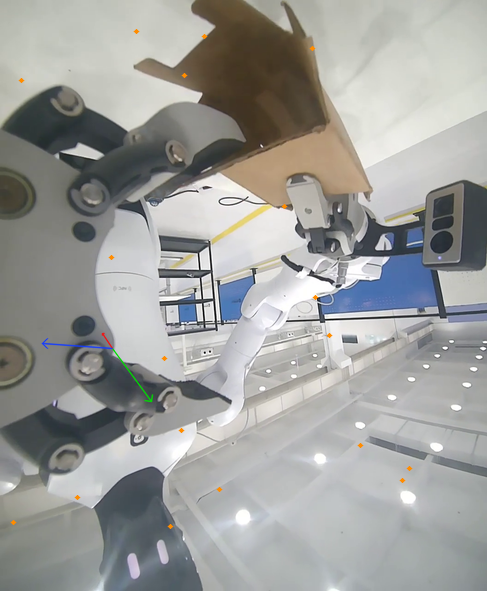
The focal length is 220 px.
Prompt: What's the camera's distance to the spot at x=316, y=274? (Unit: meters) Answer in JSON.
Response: {"estimate_m": 0.29}

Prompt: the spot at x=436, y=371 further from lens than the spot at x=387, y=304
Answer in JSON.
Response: {"estimate": true}

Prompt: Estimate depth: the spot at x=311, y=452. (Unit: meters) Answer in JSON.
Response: {"estimate_m": 3.97}

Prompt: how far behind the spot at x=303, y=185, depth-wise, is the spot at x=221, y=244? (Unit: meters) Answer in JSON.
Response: {"estimate_m": 2.76}

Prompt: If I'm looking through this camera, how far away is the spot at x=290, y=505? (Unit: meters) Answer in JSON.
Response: {"estimate_m": 3.11}

